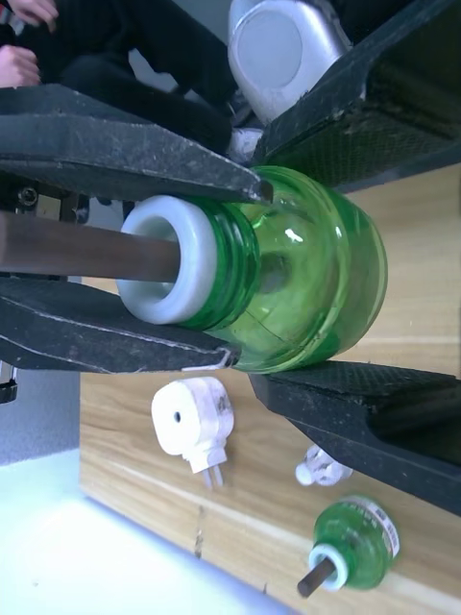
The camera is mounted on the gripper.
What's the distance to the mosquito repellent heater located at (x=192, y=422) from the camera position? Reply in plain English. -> Somewhere near 28.3 centimetres.
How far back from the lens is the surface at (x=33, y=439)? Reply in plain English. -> About 66.8 centimetres from the camera.
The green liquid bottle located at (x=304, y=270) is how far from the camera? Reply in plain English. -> 6.6 centimetres or so.
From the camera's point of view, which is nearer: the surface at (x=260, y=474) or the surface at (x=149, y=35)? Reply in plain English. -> The surface at (x=260, y=474) is nearer.
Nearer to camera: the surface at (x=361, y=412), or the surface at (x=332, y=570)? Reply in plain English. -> The closer one is the surface at (x=361, y=412).
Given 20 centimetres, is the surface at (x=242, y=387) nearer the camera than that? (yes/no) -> No
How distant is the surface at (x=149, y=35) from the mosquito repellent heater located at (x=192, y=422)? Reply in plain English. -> They're about 93.5 centimetres apart.
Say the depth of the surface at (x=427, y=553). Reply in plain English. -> I'd estimate 21.6 centimetres.
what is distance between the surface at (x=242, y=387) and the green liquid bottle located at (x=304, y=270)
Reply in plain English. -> About 25.1 centimetres, straight-line.
